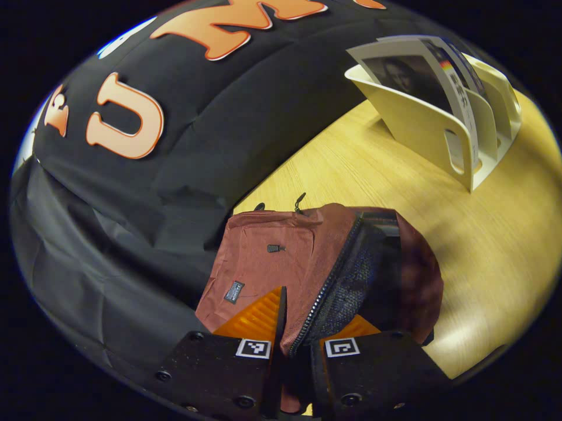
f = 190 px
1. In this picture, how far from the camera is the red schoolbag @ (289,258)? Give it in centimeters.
It's about 28.2 cm away.
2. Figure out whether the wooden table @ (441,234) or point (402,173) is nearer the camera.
The wooden table @ (441,234).
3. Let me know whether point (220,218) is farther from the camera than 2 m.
nope
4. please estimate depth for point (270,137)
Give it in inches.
Maybe 20.1 in.
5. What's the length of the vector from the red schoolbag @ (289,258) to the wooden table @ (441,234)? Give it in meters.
Around 0.238 m.
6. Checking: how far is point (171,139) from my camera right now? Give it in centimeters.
Close to 42.7 cm.
